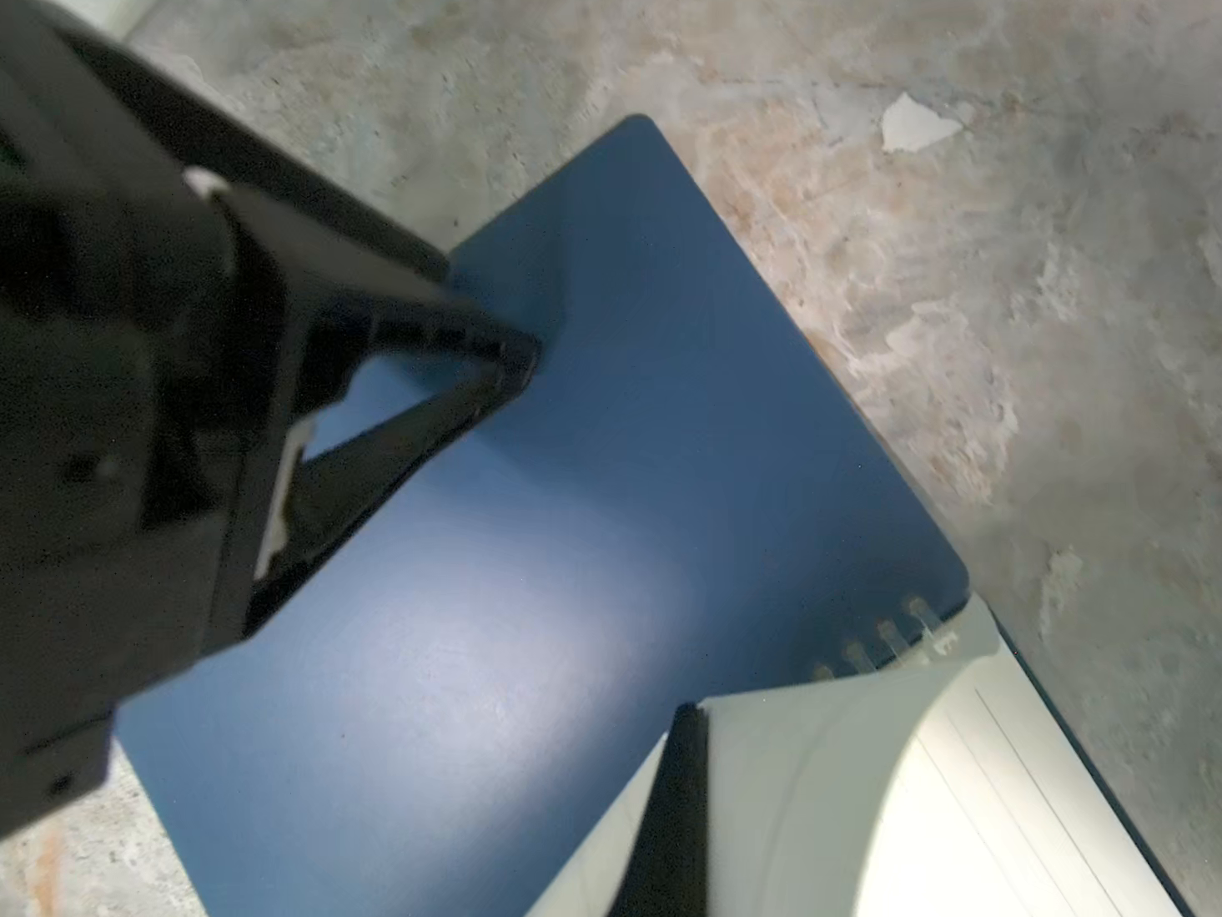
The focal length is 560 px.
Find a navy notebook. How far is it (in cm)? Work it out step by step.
Pixel: (656, 545)
Opposite edges: (159, 811), (811, 350)
Size in pixels = sqrt((811 - 159)^2 + (811 - 350)^2) = 799 px
True size ≈ 21.1 cm
Distance from the camera = focal length * true size / size in pixels = 560 * 21.1 / 799 = 14.8 cm
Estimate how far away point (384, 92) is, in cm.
16.0
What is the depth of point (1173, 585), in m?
0.15
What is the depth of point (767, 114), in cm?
15.7
